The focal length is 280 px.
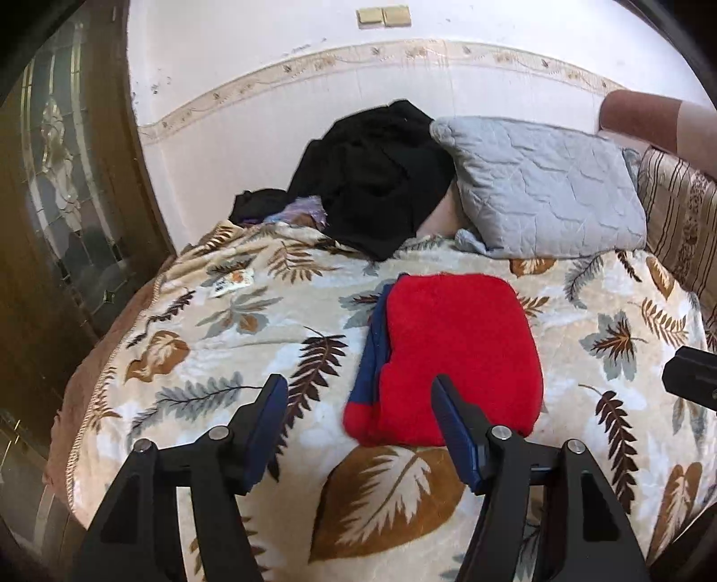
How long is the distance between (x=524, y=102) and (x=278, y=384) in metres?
1.072

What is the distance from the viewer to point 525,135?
1.493ft

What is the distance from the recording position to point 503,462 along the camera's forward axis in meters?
0.059

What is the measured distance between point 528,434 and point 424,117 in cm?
78.9

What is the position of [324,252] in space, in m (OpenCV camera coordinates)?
(-0.074, -0.124, 0.605)

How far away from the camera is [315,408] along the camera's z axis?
0.292 meters

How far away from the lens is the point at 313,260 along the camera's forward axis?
0.579 meters

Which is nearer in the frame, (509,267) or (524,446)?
(524,446)

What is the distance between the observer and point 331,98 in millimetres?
717

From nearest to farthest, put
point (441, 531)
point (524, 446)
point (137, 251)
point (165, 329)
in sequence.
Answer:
1. point (524, 446)
2. point (441, 531)
3. point (165, 329)
4. point (137, 251)

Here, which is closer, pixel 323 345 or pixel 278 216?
pixel 323 345

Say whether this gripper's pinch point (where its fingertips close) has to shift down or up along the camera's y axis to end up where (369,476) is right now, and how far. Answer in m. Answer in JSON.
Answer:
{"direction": "down", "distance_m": 0.123}

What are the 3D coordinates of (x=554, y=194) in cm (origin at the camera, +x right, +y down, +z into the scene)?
(42.2, -24.4, 44.1)

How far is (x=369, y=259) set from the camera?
22.63 inches

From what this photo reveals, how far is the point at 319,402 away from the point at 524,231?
46.9cm

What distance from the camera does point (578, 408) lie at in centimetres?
23.2

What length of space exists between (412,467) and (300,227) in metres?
0.546

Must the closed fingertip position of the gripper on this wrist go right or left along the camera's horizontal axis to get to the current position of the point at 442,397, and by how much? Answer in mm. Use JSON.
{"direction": "right", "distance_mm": 33}

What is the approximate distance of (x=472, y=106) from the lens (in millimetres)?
667

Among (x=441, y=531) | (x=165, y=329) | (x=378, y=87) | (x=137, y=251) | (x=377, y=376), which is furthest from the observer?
(x=137, y=251)

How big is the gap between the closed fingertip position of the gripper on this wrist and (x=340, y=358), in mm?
222

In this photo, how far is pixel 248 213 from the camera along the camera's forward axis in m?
0.816

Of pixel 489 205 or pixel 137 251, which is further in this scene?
pixel 137 251

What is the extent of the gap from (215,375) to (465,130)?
67.1 centimetres

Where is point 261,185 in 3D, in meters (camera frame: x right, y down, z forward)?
(-0.368, -0.468, 0.934)

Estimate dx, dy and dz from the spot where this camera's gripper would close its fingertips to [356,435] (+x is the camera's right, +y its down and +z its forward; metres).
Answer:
(-0.001, 0.094, 0.124)

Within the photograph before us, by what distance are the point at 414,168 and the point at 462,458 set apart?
2.035ft
